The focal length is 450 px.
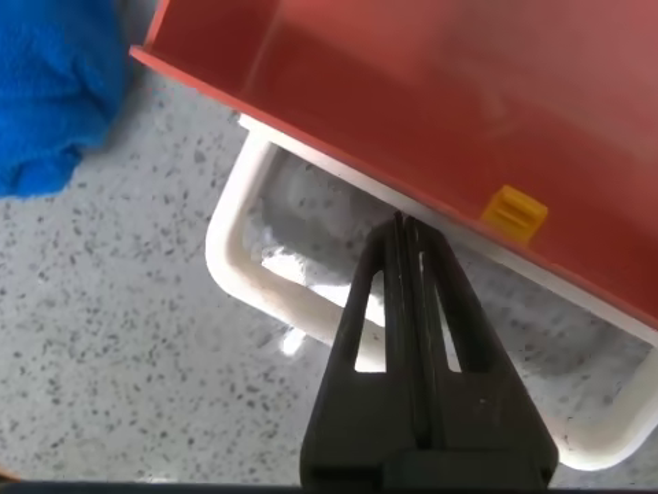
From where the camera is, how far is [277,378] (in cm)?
18.5

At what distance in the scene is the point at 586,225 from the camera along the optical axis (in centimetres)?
14.9

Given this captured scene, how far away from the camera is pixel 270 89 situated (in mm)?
157

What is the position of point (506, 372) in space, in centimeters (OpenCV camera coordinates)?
(3.2, 2.2, 7.6)

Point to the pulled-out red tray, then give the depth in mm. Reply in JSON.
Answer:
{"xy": [509, 124], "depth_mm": 149}

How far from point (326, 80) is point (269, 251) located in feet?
0.218

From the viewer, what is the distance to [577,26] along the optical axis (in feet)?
0.464

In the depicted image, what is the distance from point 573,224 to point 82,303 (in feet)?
0.634

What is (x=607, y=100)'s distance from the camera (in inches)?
5.62

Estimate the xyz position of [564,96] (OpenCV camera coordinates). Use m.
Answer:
(0.080, -0.051, 0.145)

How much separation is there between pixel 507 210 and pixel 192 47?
104mm

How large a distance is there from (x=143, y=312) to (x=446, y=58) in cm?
15.1

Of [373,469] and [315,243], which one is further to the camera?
[315,243]

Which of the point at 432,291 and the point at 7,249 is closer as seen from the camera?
the point at 432,291

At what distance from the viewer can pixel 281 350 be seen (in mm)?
182

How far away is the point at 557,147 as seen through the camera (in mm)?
148

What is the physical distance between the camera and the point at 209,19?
0.433ft

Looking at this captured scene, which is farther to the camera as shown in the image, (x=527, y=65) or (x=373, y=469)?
(x=527, y=65)
